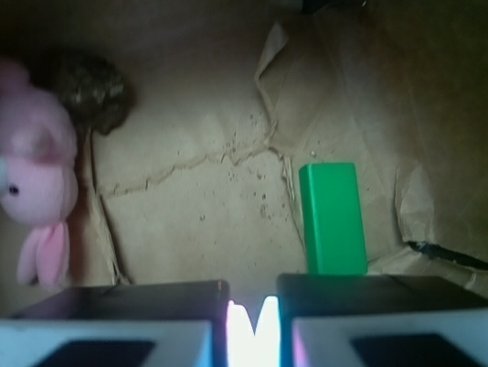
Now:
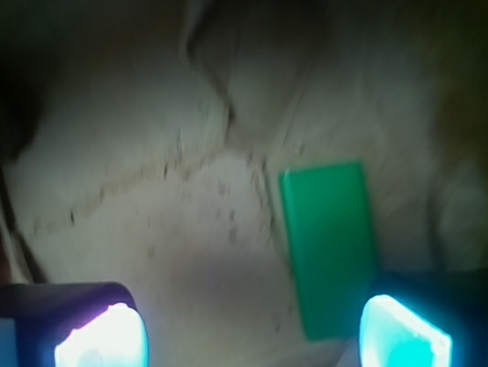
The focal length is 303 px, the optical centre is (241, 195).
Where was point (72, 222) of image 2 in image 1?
[145, 189]
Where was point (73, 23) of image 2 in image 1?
[168, 46]
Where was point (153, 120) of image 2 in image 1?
[217, 122]
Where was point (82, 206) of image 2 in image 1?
[156, 175]
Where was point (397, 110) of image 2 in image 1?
[376, 137]
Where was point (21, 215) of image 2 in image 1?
[104, 177]
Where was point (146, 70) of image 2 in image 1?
[216, 87]
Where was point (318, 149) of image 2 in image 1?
[325, 156]
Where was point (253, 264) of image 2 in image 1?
[278, 229]
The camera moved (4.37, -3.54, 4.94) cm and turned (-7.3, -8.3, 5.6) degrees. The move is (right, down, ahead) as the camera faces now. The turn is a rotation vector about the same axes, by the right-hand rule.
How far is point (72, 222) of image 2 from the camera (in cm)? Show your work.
In image 1: (145, 189)
Lens distortion: small
Without the rotation = (145, 189) rotated by (7.3, 8.3, -5.6) degrees = (189, 158)
Disparity in x = 189 - 72 = 117 px
Pixels from centre = 189 - 241 = -52 px
Depth = (focal length * move right - pixels from centre * move ahead) / disparity = (303 * 4.37 - (-52) * 4.94) / 117 = (1324.11 - (-256.88)) / 117 = 1580.99 / 117 = 13.5 cm
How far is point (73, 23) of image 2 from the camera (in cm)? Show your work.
In image 1: (168, 46)
Lens distortion: too large to triangulate
Estimated depth ≈ 12.3 cm
